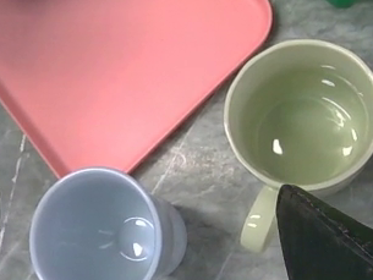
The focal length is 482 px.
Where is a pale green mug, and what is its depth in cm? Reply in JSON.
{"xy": [304, 116], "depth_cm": 34.9}
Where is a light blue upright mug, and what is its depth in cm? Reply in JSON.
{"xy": [98, 237], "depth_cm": 34.5}
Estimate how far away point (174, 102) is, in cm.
38.8
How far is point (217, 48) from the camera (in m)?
0.385
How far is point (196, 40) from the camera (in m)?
0.393
